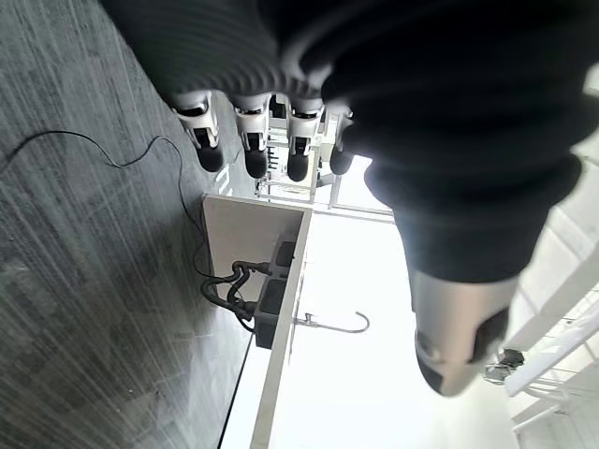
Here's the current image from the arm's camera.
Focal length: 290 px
<question>For my depth test, please say which of the surface at x=183, y=210 and the surface at x=510, y=245 is the farther object.</question>
<answer>surface at x=183, y=210</answer>
<question>Could you estimate how far the surface at x=83, y=307 is from the camera? Report lengths in centimetres. Just the number.</question>
<answer>92.7</answer>
<question>what's the real distance the surface at x=147, y=87 to the surface at x=170, y=299
Report lengths in centimetres. Just the number.</question>
<answer>96.3</answer>
<question>I'd like the distance from the camera to the surface at x=147, y=87. Report lengths in centimetres. Just the number.</question>
<answer>105.4</answer>
<question>How far from the camera would you say the surface at x=80, y=181 is? Report lengths in centimetres. Just the number.</question>
<answer>83.5</answer>
<question>Give me the range from the camera to the surface at x=270, y=293. Report lengths in centimetres. Just the number.</question>
<answer>137.8</answer>
<question>Estimate the camera's range to the surface at x=170, y=299. Report lengths in centimetres. Just the number.</question>
<answer>149.0</answer>
